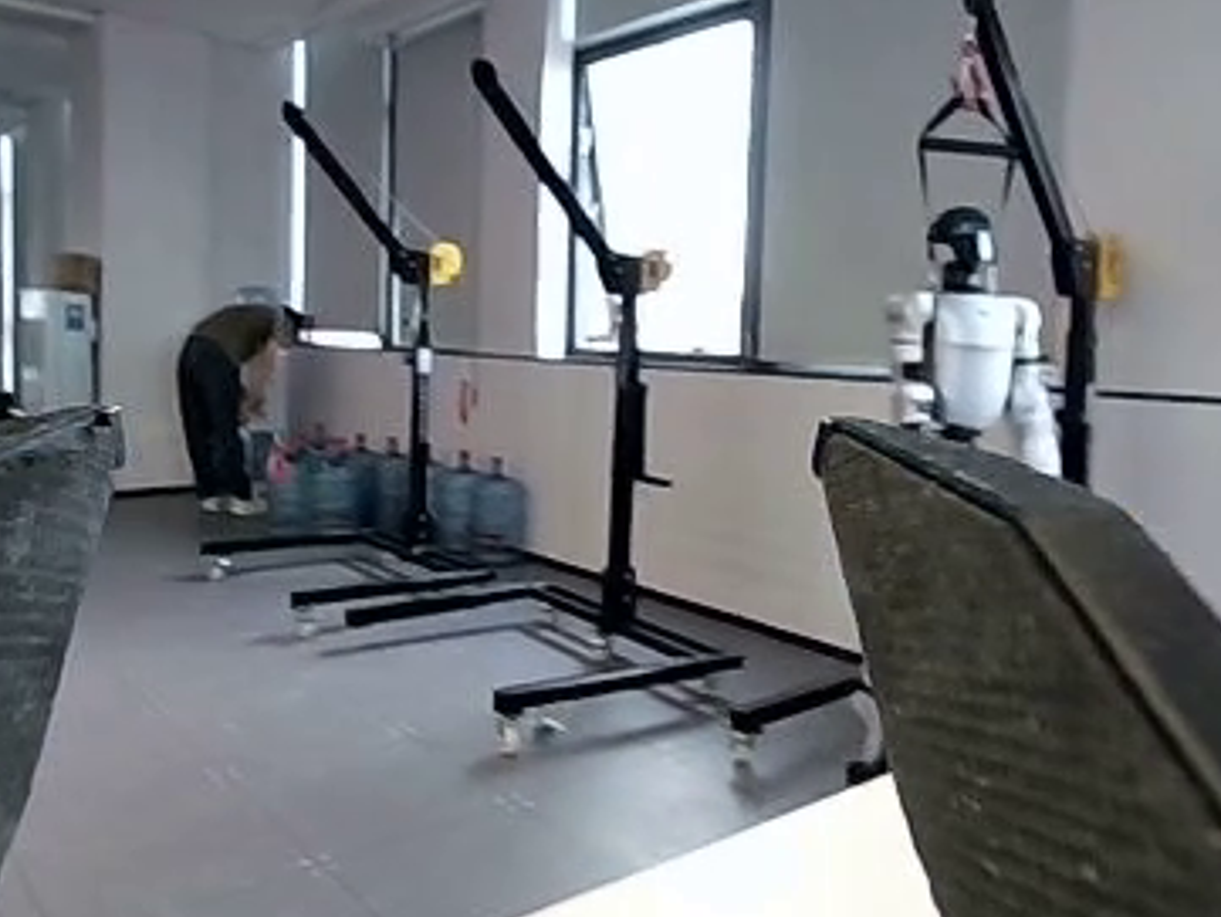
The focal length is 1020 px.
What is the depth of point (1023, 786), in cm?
6.5
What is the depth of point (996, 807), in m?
0.068
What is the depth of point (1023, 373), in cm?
198.0
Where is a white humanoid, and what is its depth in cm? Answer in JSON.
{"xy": [972, 367], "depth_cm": 191.8}
